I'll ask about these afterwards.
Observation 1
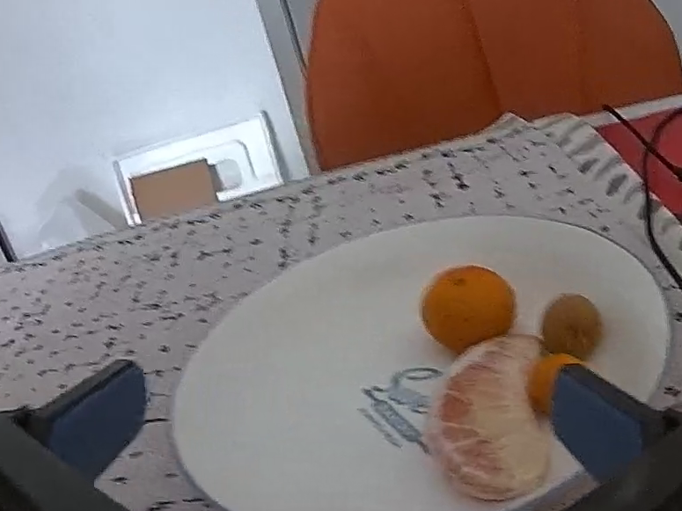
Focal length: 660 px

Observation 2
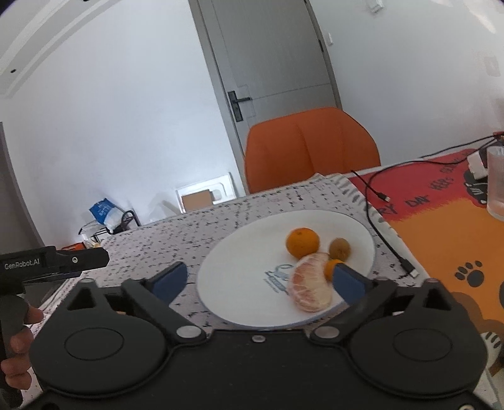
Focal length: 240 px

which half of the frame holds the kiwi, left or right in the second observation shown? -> Right.
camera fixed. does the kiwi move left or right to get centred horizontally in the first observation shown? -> Left.
